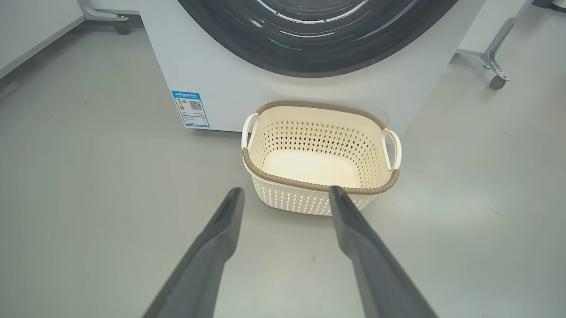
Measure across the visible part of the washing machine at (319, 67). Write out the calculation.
True span ~ 55.3 cm
Opposite edges: (160, 67), (445, 67)
Apparent span = 445 - 160 = 285 px
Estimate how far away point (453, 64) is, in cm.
96.2
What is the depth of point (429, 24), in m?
0.305
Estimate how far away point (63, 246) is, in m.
0.363
